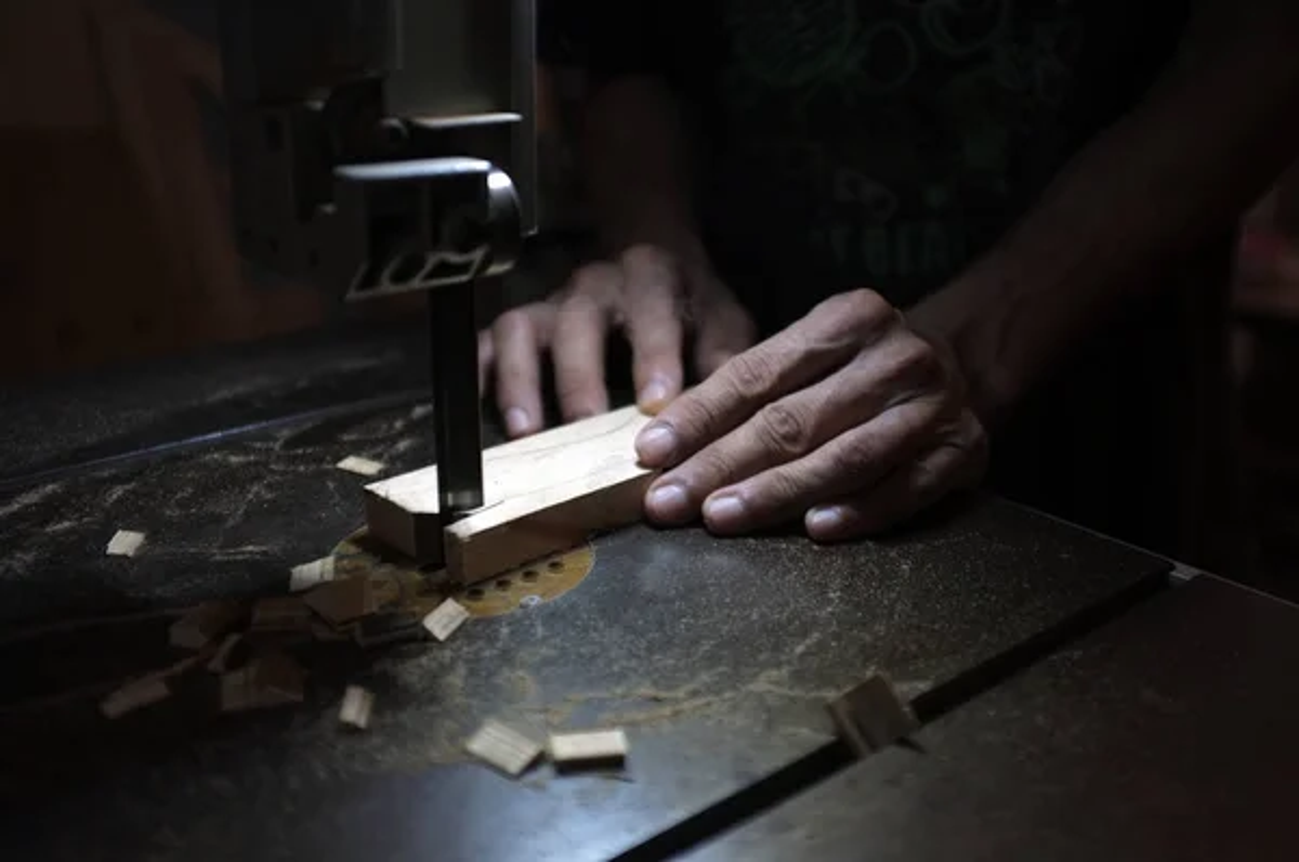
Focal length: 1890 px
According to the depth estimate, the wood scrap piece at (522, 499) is 57.1 centimeters from the camera.
